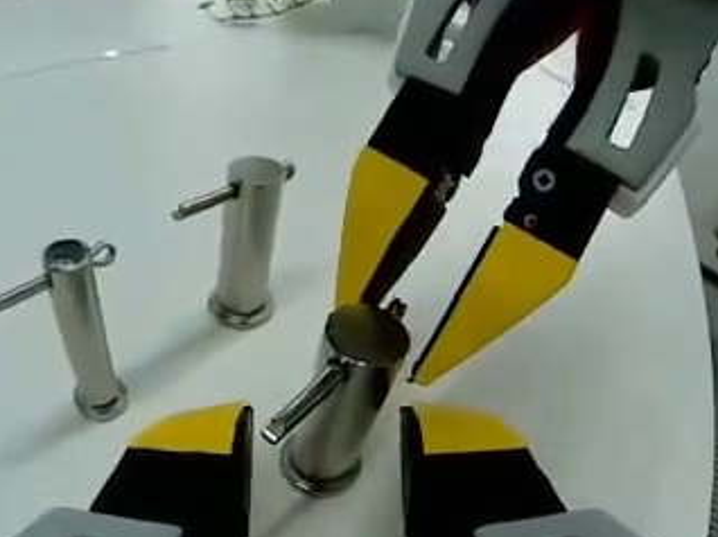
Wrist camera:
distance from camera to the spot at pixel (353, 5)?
69.0 cm

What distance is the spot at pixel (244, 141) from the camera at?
31.0 cm

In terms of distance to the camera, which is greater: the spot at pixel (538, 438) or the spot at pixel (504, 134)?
the spot at pixel (504, 134)

